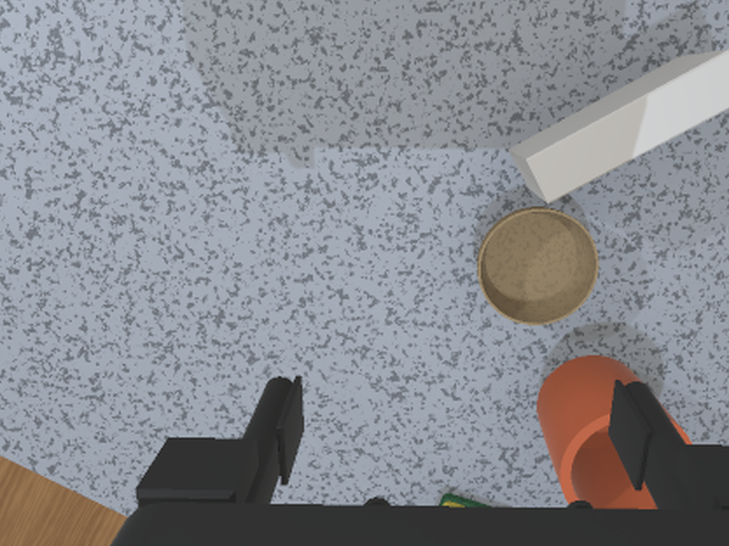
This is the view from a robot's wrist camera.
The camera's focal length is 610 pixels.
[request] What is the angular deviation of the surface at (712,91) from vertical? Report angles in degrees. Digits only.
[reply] 90
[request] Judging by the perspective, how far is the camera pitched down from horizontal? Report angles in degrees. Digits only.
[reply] 73
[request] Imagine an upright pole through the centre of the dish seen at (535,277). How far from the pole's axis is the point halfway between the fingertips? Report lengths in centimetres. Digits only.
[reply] 4.4
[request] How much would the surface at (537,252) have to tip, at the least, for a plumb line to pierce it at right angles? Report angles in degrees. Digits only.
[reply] 0
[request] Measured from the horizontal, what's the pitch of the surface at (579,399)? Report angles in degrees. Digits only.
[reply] 89
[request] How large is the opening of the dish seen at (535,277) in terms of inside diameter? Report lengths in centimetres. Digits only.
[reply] 5.1
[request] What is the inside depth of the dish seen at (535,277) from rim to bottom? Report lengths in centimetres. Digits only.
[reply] 1.7
